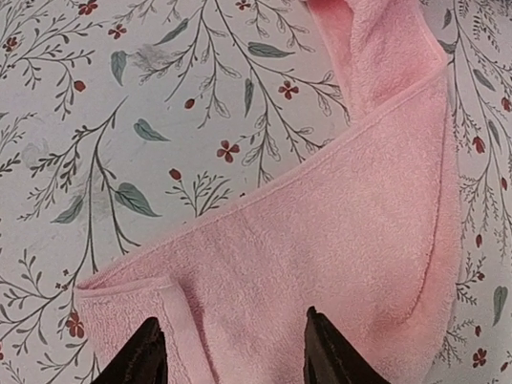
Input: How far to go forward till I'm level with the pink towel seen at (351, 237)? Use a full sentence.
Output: Looking down the gripper's axis, the fingertips are behind the pink towel seen at (351, 237) by 9.1cm.
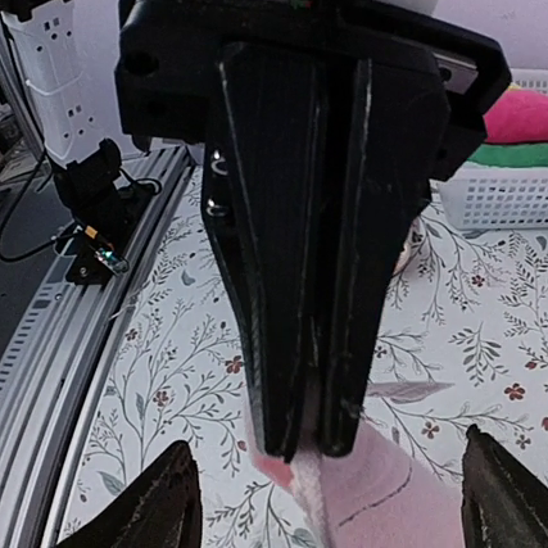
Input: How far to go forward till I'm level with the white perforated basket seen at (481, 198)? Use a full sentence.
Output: Looking down the gripper's axis, the fingertips are behind the white perforated basket seen at (481, 198) by 33.4cm.
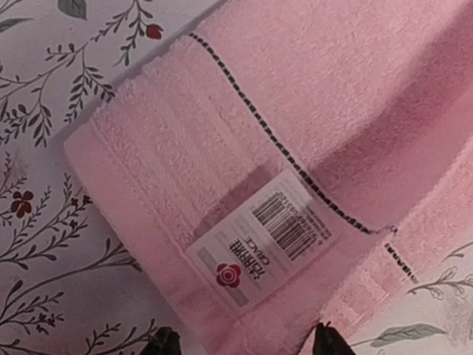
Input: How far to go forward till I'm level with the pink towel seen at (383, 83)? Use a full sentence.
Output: Looking down the gripper's axis, the fingertips are behind the pink towel seen at (383, 83) by 9.6cm.
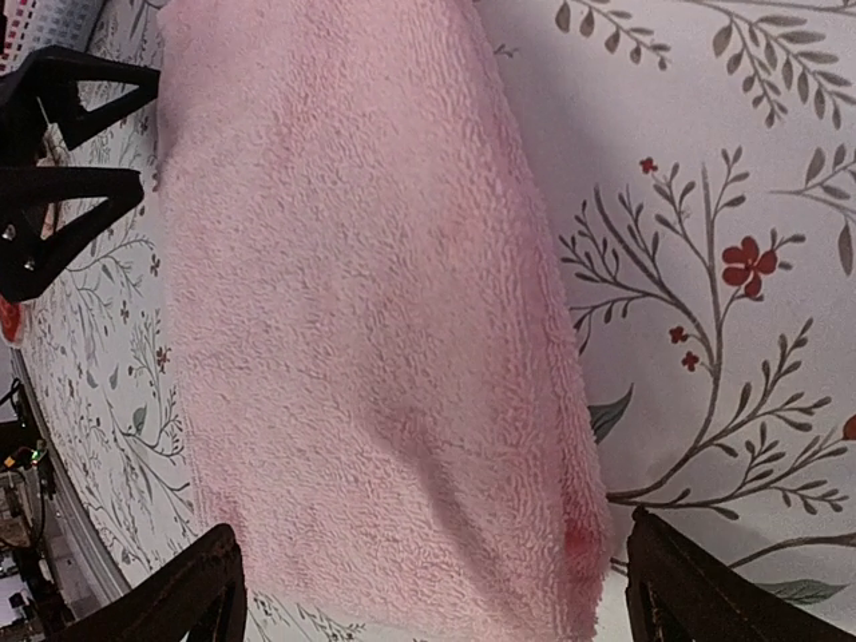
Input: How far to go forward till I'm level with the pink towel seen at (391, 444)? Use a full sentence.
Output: Looking down the gripper's axis, the fingertips are behind the pink towel seen at (391, 444) by 3.8cm.
